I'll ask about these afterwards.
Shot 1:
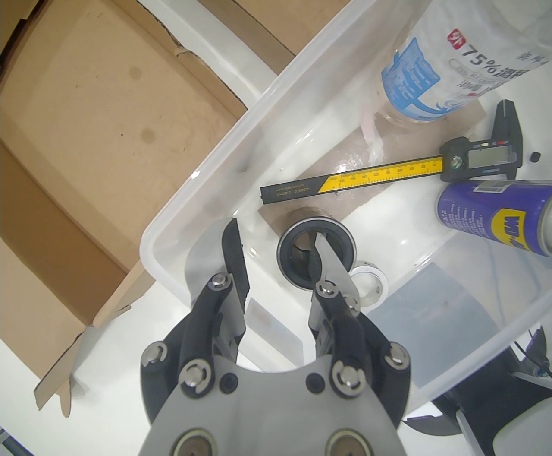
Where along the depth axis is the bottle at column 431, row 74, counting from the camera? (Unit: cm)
approx. 10.3 cm

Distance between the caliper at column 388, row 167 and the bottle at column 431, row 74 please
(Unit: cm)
approx. 7.9 cm

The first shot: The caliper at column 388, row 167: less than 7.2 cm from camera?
no

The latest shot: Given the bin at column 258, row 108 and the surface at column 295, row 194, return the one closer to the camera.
the bin at column 258, row 108

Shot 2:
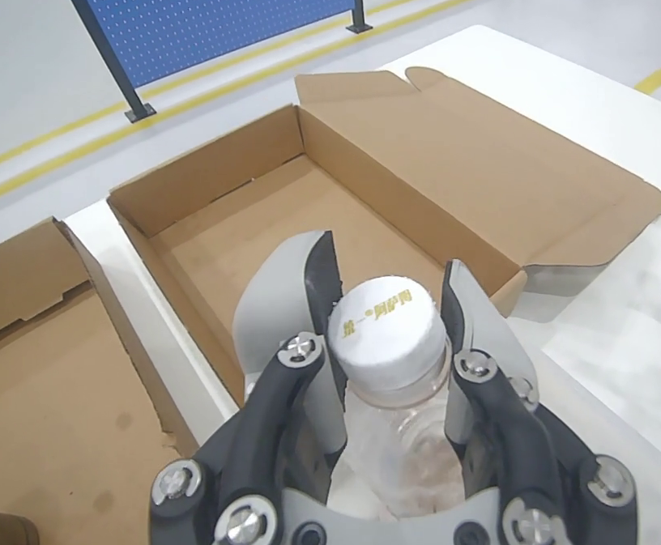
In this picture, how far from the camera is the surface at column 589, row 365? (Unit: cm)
approx. 29.2 cm

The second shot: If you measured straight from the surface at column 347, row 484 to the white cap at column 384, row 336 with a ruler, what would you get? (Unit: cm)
approx. 20.5 cm

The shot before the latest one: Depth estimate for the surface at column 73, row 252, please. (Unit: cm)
approx. 19.9 cm

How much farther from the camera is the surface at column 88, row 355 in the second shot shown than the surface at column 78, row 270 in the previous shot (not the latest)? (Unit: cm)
17.1 cm

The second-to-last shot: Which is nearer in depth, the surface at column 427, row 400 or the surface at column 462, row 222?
the surface at column 427, row 400

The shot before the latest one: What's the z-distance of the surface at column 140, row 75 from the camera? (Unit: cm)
approx. 18.3 cm

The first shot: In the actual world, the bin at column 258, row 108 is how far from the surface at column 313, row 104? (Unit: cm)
approx. 9.1 cm

